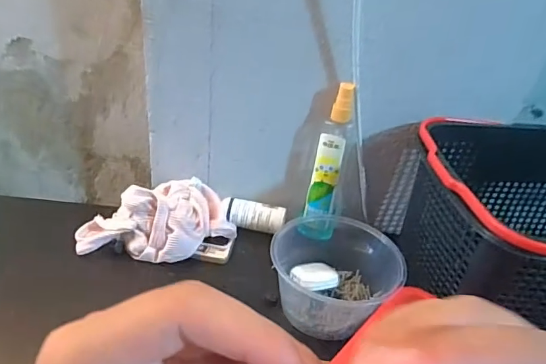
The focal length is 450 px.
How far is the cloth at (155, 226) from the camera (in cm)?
59.2
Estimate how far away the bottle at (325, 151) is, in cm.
60.8
